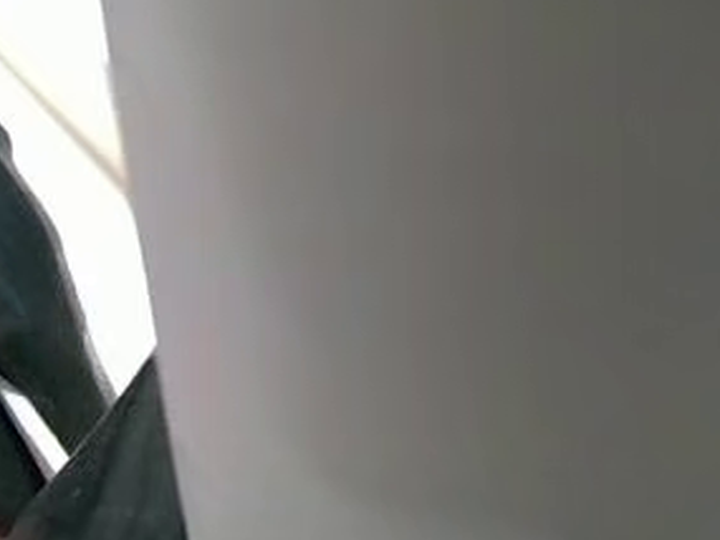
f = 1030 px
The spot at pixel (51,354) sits 0.144 m from the camera.
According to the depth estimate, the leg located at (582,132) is 0.042 m from the camera.
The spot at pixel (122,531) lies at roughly 0.064 m from the camera.
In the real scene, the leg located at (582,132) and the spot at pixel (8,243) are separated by 0.119 m, point to point.
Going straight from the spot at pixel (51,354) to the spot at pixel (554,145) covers 0.114 m.
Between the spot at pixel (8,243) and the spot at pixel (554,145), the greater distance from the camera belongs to the spot at pixel (8,243).
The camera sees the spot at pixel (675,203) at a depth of 0.043 m.
